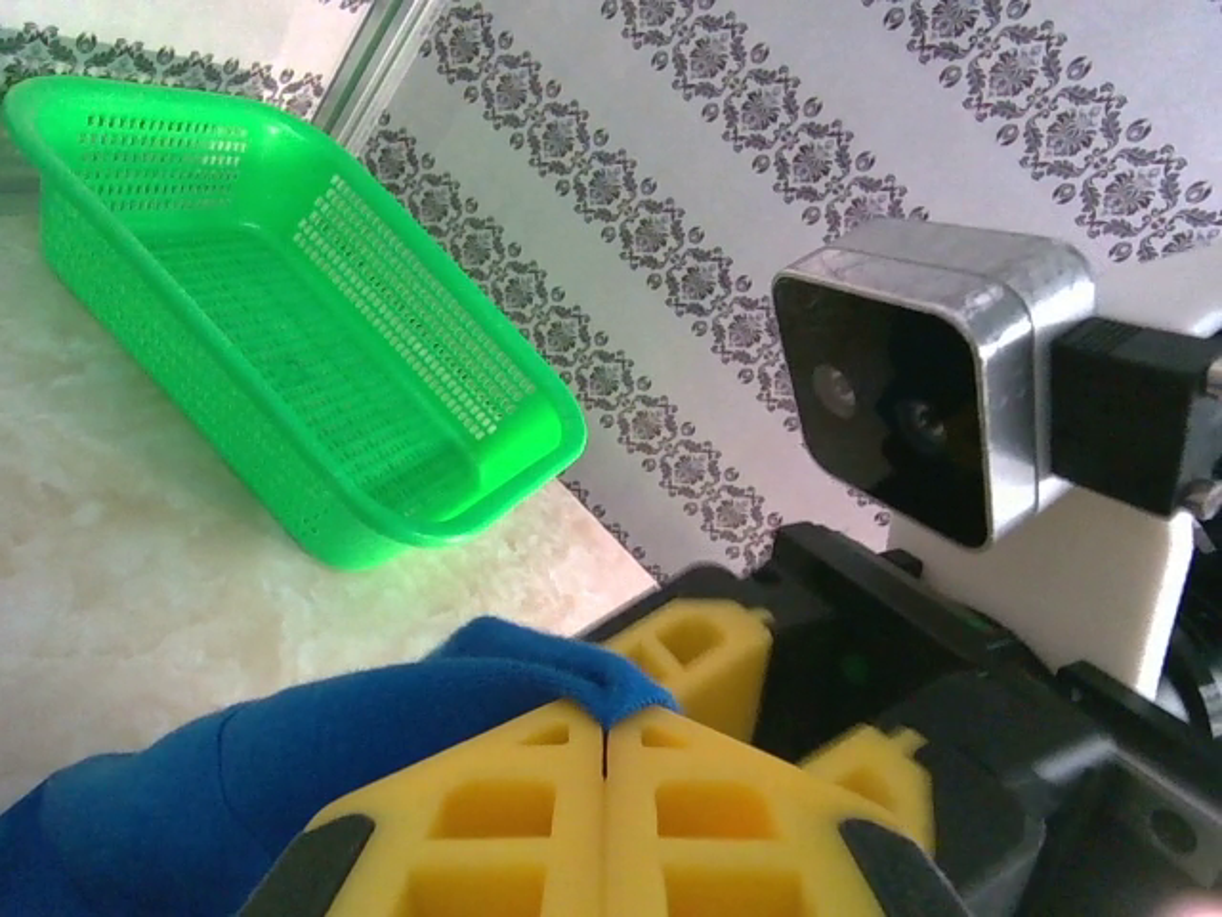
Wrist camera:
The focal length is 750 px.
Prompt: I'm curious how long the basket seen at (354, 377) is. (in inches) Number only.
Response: 14.6

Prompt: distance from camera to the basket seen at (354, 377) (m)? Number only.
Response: 0.597

